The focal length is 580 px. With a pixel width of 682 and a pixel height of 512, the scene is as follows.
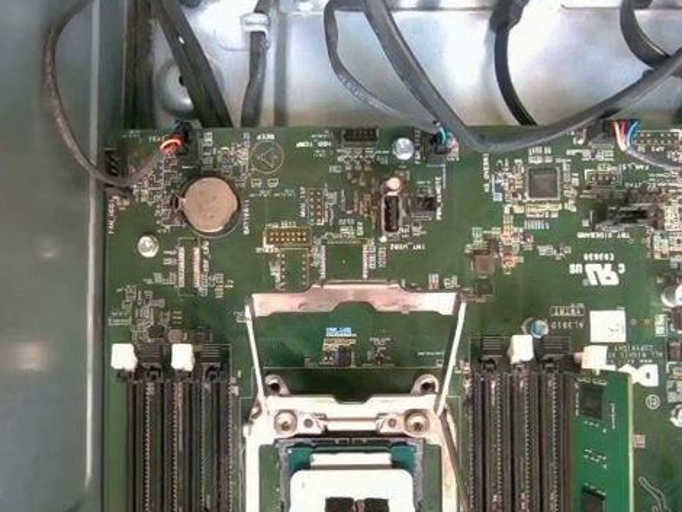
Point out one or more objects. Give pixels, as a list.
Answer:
- cpu cover [357,299]

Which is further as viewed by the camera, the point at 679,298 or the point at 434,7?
the point at 434,7

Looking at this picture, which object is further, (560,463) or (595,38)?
(595,38)

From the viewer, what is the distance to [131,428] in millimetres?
200

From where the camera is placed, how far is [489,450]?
0.203m

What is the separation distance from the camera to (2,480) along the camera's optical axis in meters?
0.144

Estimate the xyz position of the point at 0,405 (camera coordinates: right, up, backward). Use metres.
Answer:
(-0.090, -0.039, -0.146)

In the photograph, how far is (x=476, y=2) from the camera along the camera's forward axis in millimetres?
235

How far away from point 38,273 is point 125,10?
0.401ft

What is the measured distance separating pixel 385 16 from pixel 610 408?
5.35 inches

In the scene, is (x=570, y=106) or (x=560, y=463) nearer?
(x=560, y=463)

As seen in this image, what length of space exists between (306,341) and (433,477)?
67mm

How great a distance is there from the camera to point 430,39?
235mm

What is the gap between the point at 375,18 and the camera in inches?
6.21

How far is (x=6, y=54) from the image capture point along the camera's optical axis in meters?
0.156

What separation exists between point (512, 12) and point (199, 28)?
12.4 cm

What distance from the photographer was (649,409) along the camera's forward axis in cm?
20.8

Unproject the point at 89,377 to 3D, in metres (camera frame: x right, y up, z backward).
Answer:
(-0.089, -0.043, -0.199)
